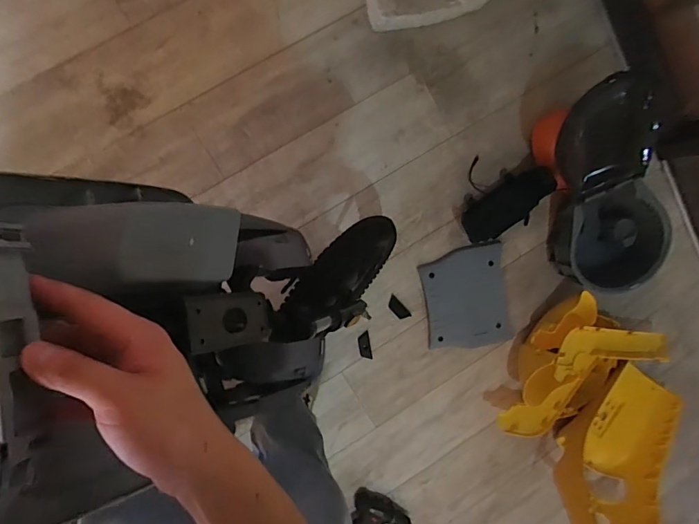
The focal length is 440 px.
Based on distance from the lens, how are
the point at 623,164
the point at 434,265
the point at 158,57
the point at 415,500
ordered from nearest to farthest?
the point at 623,164, the point at 158,57, the point at 434,265, the point at 415,500

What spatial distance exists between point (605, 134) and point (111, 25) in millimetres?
1112

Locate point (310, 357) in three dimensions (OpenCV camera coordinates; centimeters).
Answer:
(-5.8, 14.0, 64.4)

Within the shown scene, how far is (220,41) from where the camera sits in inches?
41.37

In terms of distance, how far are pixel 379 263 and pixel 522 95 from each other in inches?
23.47

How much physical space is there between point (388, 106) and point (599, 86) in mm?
479

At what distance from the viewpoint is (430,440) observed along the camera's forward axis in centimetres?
133.1

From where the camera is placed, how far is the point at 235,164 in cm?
110.1

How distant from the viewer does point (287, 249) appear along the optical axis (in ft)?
2.14

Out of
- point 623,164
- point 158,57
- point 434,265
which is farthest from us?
point 434,265

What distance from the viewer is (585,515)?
107.5 centimetres

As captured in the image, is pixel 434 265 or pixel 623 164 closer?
pixel 623 164

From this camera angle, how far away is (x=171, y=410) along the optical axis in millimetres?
240

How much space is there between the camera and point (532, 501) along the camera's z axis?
4.576ft

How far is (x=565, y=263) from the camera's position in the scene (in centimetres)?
117.0

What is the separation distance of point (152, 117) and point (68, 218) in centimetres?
82.6

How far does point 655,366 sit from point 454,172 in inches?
34.72

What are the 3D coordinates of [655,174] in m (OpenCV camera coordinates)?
(0.705, -0.202, 1.009)

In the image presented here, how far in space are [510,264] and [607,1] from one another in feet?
2.23

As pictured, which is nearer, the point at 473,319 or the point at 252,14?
the point at 252,14

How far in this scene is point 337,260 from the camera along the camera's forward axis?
868mm

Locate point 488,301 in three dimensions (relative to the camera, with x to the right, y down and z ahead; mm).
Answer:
(402, 115, 1267)
